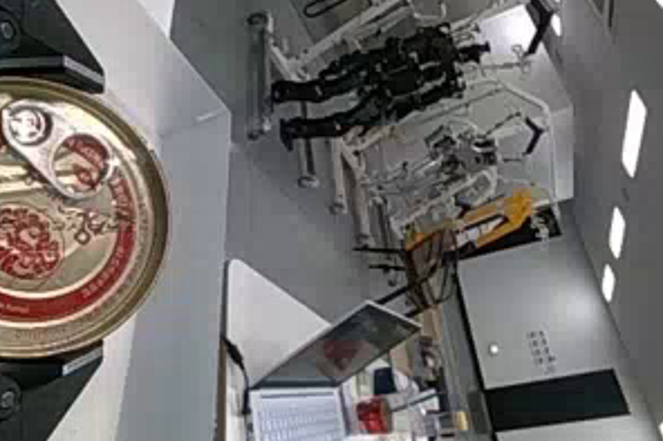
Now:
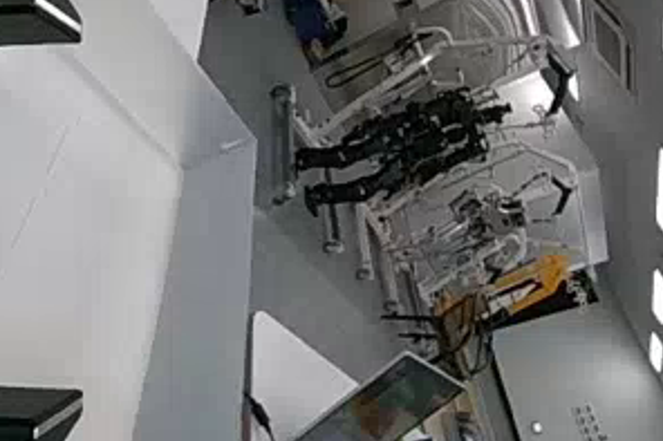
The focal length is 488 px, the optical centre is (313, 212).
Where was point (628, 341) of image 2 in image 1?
[584, 271]
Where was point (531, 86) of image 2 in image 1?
[516, 19]
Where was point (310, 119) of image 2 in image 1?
[287, 49]
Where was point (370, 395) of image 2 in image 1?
[335, 336]
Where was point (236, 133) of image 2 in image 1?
[208, 105]
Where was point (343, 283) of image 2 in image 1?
[317, 217]
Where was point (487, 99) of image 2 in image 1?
[466, 37]
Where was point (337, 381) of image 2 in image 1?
[307, 319]
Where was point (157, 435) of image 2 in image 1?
[147, 387]
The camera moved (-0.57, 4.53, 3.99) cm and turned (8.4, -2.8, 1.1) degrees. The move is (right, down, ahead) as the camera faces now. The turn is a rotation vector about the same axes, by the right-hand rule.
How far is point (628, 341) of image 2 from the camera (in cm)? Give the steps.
Match in image 1: (584, 271)
Lens distortion: small
Corrected for the turn = (584, 271) rotated by (-8.4, 2.8, -1.1) degrees = (626, 343)
Disparity in x = 626 - 628 = -2 px, too small to triangulate
Depth ≈ 608.0 cm
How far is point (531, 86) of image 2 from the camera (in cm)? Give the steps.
Match in image 1: (516, 19)
Lens distortion: small
Corrected for the turn = (516, 19) rotated by (-8.4, 2.8, -1.1) degrees = (531, 91)
Disparity in y = 91 - 86 = 5 px, too small to triangulate
Depth ≈ 434.2 cm
